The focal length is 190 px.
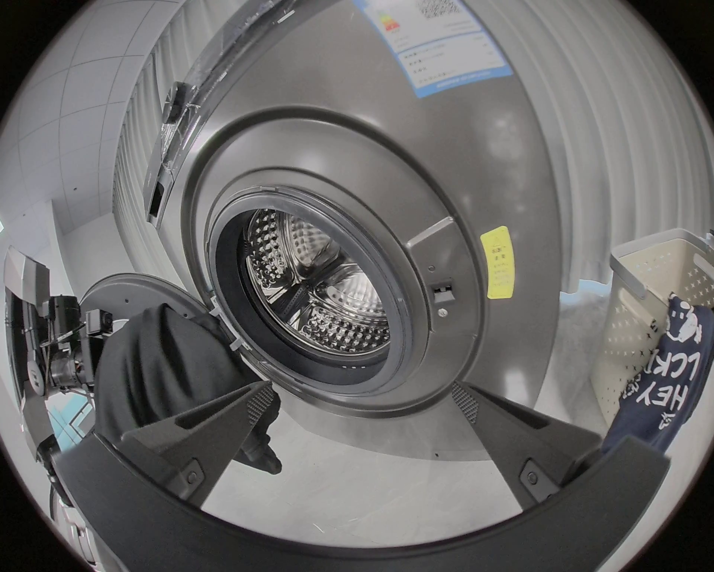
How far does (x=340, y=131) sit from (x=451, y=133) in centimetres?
7.7

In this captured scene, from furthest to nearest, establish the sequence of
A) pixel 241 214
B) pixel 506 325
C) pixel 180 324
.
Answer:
pixel 180 324 > pixel 241 214 > pixel 506 325

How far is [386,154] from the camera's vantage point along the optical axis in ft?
0.38

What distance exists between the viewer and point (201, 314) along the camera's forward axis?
30.1 centimetres

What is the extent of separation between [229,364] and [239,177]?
1.097 ft

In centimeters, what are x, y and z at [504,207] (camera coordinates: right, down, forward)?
(9.4, -5.0, 10.1)

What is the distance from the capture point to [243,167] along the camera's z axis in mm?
163

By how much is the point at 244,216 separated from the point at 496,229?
28.9 centimetres

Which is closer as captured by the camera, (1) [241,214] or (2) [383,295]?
(2) [383,295]

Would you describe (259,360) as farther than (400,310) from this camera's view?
Yes

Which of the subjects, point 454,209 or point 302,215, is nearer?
point 454,209

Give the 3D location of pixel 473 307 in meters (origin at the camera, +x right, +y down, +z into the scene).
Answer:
(0.095, 0.018, 0.144)

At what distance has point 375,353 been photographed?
0.32m

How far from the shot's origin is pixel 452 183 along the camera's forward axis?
0.351ft

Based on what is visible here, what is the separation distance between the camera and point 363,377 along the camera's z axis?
0.28 meters

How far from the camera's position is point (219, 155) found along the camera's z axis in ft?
0.53

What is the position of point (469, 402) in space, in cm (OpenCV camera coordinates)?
(5.5, 5.8, 7.8)

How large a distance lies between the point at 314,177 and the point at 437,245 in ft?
0.37

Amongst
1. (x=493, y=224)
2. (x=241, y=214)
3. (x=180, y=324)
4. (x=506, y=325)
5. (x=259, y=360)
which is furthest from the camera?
(x=259, y=360)

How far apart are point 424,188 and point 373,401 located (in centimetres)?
29.8

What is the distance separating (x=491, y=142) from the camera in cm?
8.5

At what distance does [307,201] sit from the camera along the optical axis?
5.99 inches
